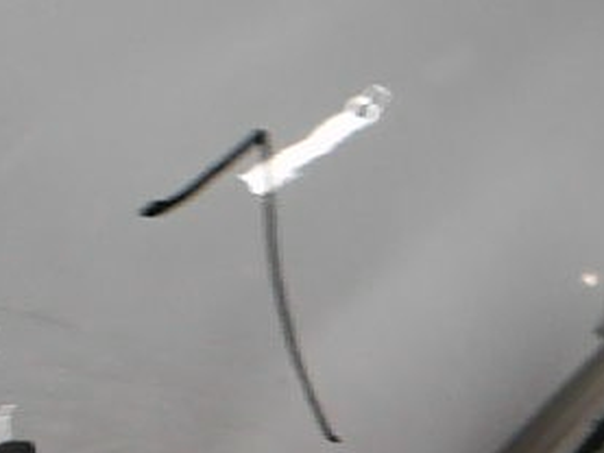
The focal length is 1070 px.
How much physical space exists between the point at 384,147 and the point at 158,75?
84mm

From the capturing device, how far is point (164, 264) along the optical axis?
0.997 feet

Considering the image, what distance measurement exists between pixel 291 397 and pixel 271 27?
0.379 feet

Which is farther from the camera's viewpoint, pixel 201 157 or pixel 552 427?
pixel 552 427

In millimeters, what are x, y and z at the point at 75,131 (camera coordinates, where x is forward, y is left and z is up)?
(296, 62, 26)

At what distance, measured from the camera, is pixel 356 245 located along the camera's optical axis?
343mm

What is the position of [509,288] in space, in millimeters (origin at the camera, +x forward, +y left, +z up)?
(379, -73, -22)

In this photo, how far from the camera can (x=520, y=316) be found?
1.246 feet

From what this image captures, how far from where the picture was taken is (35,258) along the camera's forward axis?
0.929ft

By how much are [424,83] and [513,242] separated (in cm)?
6.6

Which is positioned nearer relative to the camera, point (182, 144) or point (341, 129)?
point (182, 144)

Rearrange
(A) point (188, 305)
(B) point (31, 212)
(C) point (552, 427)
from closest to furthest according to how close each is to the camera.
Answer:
(B) point (31, 212)
(A) point (188, 305)
(C) point (552, 427)

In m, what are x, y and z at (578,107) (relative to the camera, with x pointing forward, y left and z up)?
(0.416, -0.108, 0.046)

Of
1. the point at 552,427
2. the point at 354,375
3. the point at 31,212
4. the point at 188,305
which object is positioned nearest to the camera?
the point at 31,212

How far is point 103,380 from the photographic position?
0.288m

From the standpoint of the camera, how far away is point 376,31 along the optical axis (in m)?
0.363

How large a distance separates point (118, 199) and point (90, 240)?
15mm

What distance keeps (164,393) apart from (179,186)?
0.194 ft

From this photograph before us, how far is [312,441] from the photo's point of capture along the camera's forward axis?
32.2 cm

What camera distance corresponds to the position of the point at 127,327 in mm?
294

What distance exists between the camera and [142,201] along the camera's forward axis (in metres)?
0.303

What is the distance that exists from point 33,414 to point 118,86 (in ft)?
0.307

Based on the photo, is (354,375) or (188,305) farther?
(354,375)
